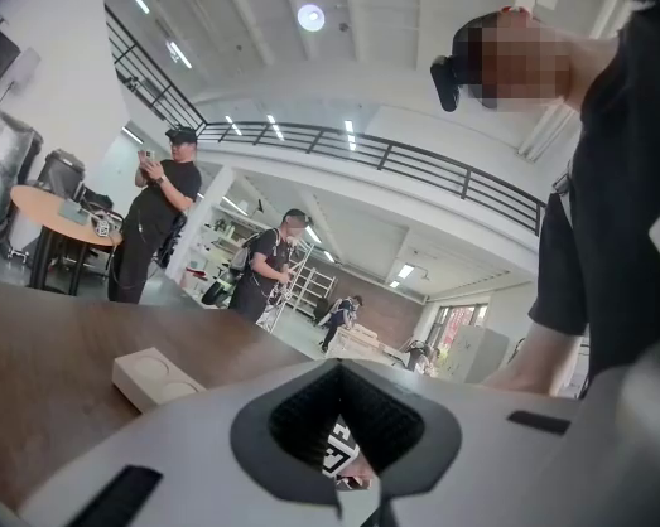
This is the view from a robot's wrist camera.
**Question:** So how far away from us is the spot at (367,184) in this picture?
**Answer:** 94 inches from the camera.

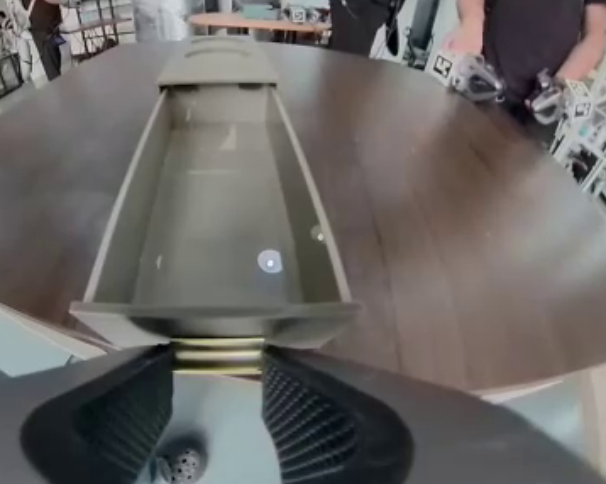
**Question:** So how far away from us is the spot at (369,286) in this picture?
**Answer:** 7 inches from the camera.

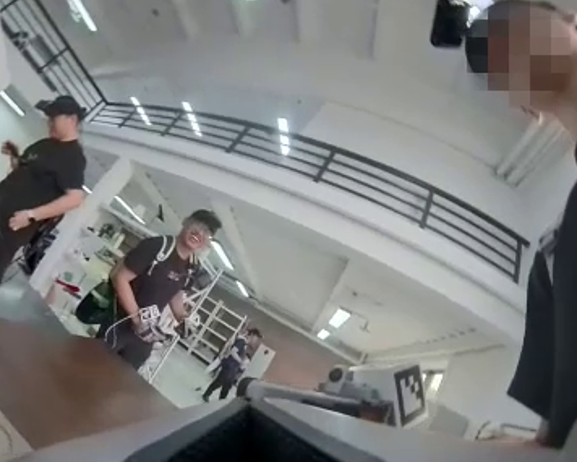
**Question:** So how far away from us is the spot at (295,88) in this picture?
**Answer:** 165 inches from the camera.

